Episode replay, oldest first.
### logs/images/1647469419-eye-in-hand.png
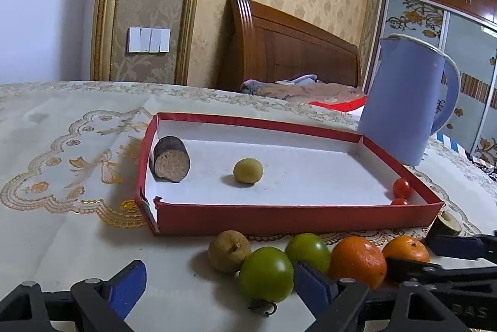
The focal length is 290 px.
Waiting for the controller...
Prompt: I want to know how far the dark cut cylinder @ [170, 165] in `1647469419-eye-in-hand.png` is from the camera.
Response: The dark cut cylinder @ [170, 165] in `1647469419-eye-in-hand.png` lies at roughly 26.6 centimeters from the camera.

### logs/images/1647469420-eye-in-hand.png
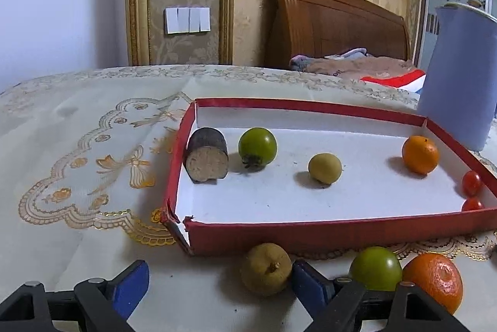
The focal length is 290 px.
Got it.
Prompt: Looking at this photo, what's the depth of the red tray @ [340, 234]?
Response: Measured from the camera, the red tray @ [340, 234] is 16.2 centimeters away.

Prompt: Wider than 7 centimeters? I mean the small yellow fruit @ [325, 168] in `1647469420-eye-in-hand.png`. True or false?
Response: false

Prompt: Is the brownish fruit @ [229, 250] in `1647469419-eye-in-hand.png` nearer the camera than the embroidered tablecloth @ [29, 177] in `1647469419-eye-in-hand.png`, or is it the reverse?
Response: Comparing the brownish fruit @ [229, 250] in `1647469419-eye-in-hand.png` and the embroidered tablecloth @ [29, 177] in `1647469419-eye-in-hand.png`, the smaller distance from the camera belongs to the brownish fruit.

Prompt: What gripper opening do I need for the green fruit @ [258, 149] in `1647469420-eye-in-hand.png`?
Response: To grasp the green fruit @ [258, 149] in `1647469420-eye-in-hand.png`, the gripper must open about 3.4 centimeters.

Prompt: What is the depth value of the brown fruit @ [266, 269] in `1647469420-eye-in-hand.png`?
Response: The camera sees the brown fruit @ [266, 269] in `1647469420-eye-in-hand.png` at a depth of 14.3 centimeters.

